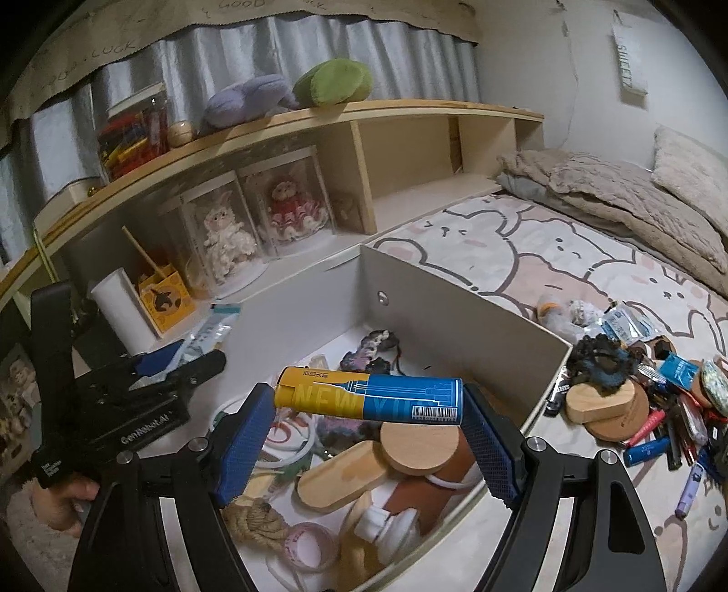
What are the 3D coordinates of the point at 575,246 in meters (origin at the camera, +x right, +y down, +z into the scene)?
(0.494, -0.158, 0.516)

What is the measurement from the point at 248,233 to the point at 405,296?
36.9 cm

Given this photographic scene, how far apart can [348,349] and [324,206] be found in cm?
35.8

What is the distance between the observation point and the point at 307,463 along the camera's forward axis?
0.230m

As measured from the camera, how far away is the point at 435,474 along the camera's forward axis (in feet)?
0.682

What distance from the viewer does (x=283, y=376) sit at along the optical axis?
4.56 inches

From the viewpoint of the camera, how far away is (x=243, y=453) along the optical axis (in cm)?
7.6

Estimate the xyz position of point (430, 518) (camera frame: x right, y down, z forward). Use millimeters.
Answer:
(53, 168, 183)

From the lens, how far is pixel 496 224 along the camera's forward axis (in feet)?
2.005

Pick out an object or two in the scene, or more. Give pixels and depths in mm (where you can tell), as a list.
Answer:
- box (455,310): 259 mm
- rope knot (255,523)

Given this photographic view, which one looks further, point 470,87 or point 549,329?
point 470,87

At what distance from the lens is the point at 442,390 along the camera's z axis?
0.331ft

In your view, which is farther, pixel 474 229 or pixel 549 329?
pixel 474 229

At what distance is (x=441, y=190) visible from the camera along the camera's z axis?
2.667 ft

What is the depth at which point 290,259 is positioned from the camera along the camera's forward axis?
560 mm

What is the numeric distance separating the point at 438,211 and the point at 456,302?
1.603 ft

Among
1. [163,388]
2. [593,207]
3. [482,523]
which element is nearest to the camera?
[163,388]

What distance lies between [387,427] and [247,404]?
160 millimetres
